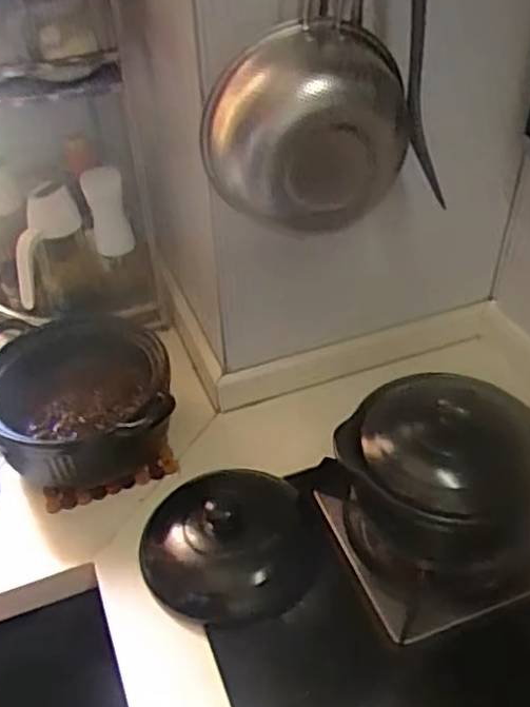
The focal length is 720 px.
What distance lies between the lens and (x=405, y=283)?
929 millimetres

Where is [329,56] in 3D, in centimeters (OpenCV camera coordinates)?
(5.0, -23.1, 56.8)

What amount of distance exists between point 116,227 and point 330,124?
0.435 m

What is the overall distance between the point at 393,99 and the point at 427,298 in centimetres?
39.8

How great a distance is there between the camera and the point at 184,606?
68.9 cm

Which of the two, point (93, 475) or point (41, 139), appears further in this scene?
point (41, 139)

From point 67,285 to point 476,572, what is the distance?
2.194ft

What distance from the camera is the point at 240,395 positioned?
0.890 meters

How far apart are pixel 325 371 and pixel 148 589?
356 millimetres

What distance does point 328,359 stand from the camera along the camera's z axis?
91.5cm

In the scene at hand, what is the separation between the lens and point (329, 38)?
1.885 feet

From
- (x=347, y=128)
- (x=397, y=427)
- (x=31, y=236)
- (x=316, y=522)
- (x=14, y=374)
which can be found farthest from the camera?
(x=31, y=236)

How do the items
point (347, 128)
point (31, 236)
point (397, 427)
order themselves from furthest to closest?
point (31, 236), point (397, 427), point (347, 128)

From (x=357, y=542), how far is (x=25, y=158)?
62.2cm

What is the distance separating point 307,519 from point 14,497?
0.367 metres

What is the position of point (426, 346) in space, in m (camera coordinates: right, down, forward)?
(0.217, -0.010, 0.958)

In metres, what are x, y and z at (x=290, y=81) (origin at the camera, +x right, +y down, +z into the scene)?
(0.020, -0.212, 0.569)

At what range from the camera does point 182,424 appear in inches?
35.12

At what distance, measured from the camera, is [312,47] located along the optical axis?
22.41 inches

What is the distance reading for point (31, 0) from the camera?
73.2cm

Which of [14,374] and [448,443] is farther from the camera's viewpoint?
[14,374]

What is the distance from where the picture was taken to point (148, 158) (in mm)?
869
